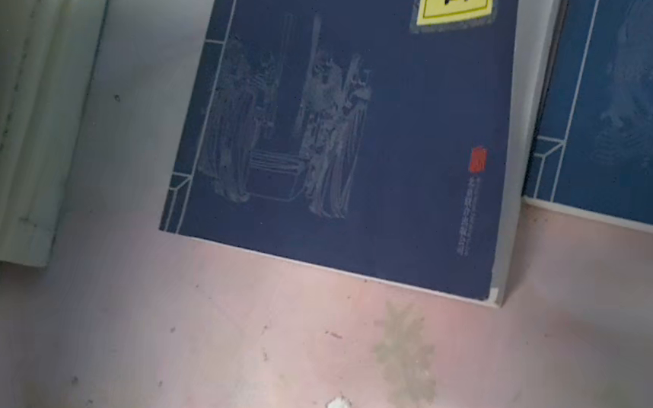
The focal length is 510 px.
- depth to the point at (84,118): 0.248 m
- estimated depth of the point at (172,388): 0.207 m
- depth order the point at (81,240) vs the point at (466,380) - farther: The point at (81,240)
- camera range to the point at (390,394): 0.172 m
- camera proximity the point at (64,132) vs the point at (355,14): The point at (355,14)
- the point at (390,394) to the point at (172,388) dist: 0.086 m
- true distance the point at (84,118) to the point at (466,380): 0.188 m
